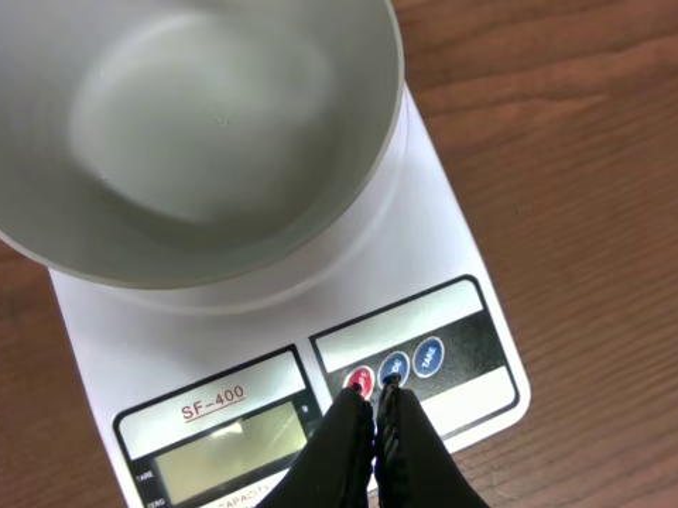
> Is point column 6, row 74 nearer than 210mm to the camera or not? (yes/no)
yes
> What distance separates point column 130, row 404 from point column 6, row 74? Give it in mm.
Best guess: 109mm.
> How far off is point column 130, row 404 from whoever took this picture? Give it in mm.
The camera is 166mm from point column 130, row 404.
